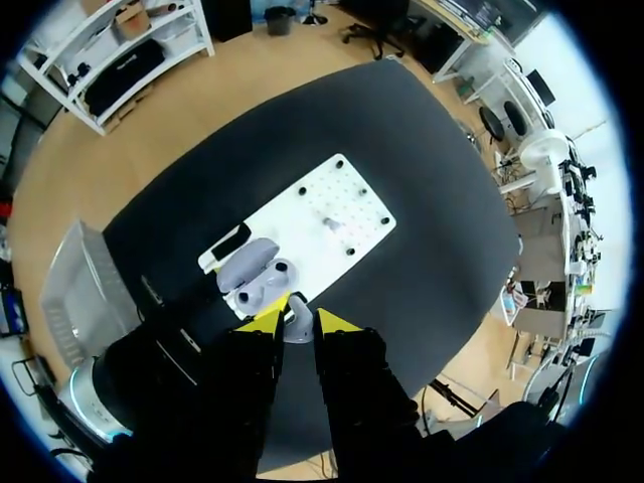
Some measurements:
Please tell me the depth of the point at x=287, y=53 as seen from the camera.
1212 mm.

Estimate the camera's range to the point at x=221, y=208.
323 mm.

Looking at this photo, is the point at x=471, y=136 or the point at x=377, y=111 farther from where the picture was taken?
The point at x=471, y=136.

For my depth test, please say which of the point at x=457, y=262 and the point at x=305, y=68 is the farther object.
The point at x=305, y=68.

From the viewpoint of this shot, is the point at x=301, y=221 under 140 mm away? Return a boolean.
False

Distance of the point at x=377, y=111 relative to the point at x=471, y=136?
1790 mm.

